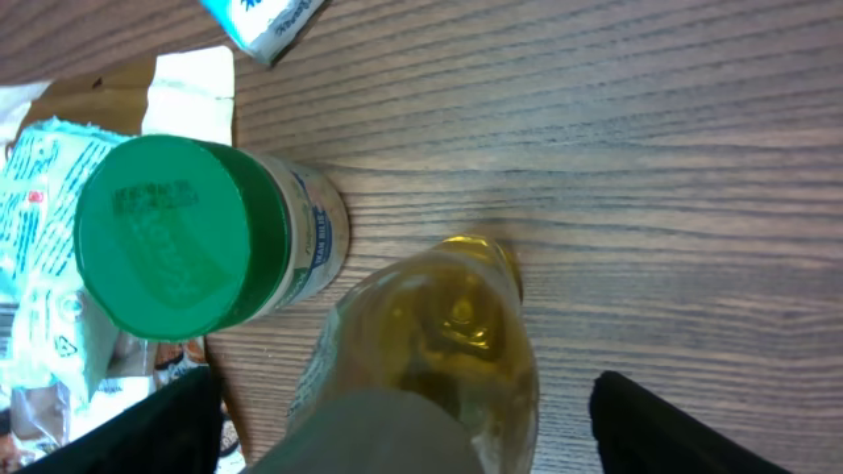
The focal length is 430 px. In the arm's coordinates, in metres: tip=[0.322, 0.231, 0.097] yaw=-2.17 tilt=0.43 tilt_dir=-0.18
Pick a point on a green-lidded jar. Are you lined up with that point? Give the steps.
Green-lidded jar: at (212, 224)
Going straight down, the gripper lands at: (460, 302)
Gap right in the image ~ -0.067 m
Gap up in the image ~ 0.036 m
Image right, in the arm's axes = (cos(yaw), sin(yaw)) = (cos(-2.17), sin(-2.17)) = (-0.564, -0.826)
Image up, in the arm's axes = (-sin(yaw), cos(yaw)) = (0.826, -0.564)
Move = gap right * image right + gap up * image up = -0.067 * (-0.564, -0.826) + 0.036 * (0.826, -0.564) = (0.068, 0.035) m
Target = tip + move = (0.322, 0.231) + (0.068, 0.035) = (0.390, 0.266) m
Length of the move = sqrt(0.068**2 + 0.035**2) = 0.076 m
Lined up (within 0.02 m)? 0.076 >= 0.02, so no
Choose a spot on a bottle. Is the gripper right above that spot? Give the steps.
Bottle: at (423, 336)
Going straight down, the gripper lands at: (460, 302)
Gap right in the image ~ 0.006 m (as if seen from straight overhead; perspective puts the point's pixel left of the landing spot)
Gap up in the image ~ 0.019 m (as if seen from straight overhead; perspective puts the point's pixel below the landing spot)
Image right, in the arm's axes = (cos(yaw), sin(yaw)) = (cos(-2.17), sin(-2.17)) = (-0.564, -0.826)
Image up, in the arm's axes = (-sin(yaw), cos(yaw)) = (0.826, -0.564)
Move = gap right * image right + gap up * image up = 0.006 * (-0.564, -0.826) + 0.019 * (0.826, -0.564) = (0.012, -0.016) m
Target = tip + move = (0.322, 0.231) + (0.012, -0.016) = (0.334, 0.215) m
Length of the move = sqrt(0.012**2 + (-0.016)**2) = 0.02000 m
Lined up (within 0.02 m)? 0.02000 >= 0.02, so no
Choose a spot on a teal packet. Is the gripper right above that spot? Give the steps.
Teal packet: at (261, 24)
Going straight down, the gripper lands at: (460, 302)
Gap right in the image ~ -0.086 m
Gap up in the image ~ 0.124 m
Image right, in the arm's axes = (cos(yaw), sin(yaw)) = (cos(-2.17), sin(-2.17)) = (-0.564, -0.826)
Image up, in the arm's axes = (-sin(yaw), cos(yaw)) = (0.826, -0.564)
Move = gap right * image right + gap up * image up = -0.086 * (-0.564, -0.826) + 0.124 * (0.826, -0.564) = (0.151, 0.001) m
Target = tip + move = (0.322, 0.231) + (0.151, 0.001) = (0.473, 0.232) m
Length of the move = sqrt(0.151**2 + 0.001**2) = 0.151 m
Lined up (within 0.02 m)? 0.151 >= 0.02, so no
